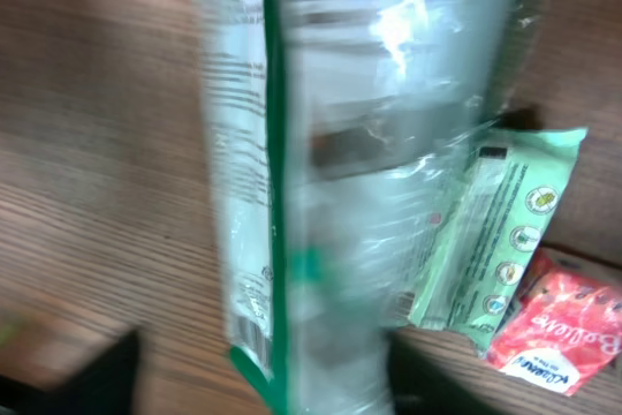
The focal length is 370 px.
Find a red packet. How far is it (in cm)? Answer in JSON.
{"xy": [567, 330], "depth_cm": 18.0}
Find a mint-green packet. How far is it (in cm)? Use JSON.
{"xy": [517, 173], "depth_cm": 15.7}
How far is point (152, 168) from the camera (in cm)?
22.6
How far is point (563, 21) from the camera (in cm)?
15.4
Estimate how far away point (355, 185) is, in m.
0.172
